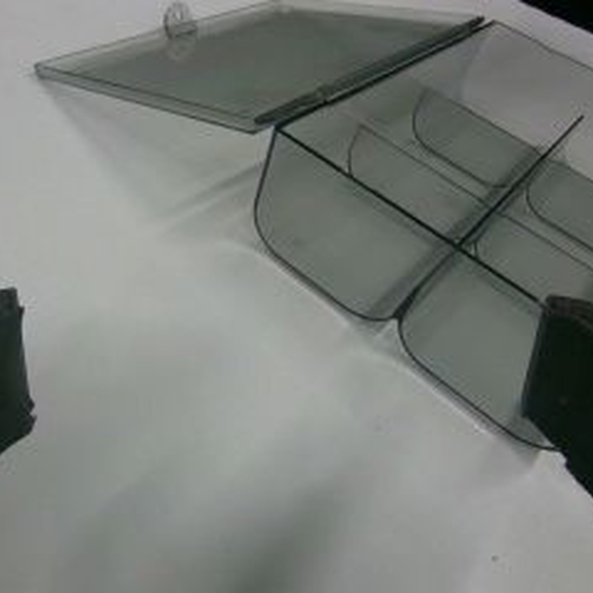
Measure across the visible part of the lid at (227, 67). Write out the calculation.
True span ≈ 15.4 cm
Endpoints: (38, 72), (408, 63)
Span in the image = √((408 − 38)² + (72 − 63)²) = 370 px
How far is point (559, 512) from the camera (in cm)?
14.6
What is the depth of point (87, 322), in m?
0.16
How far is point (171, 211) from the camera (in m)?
0.19
